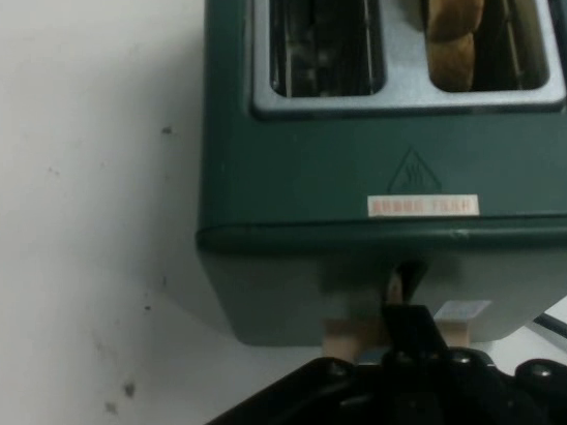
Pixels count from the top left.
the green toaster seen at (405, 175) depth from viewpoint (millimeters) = 174
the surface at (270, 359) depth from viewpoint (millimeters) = 317
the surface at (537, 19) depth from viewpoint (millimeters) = 195
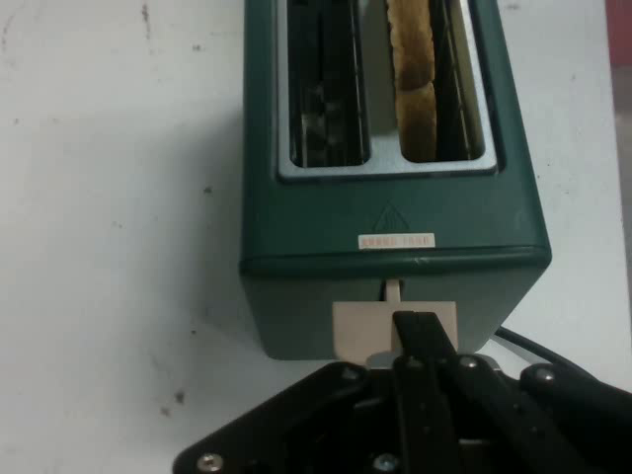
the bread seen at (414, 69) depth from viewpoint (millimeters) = 235
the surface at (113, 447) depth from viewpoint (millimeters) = 363
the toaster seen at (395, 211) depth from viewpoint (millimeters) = 242
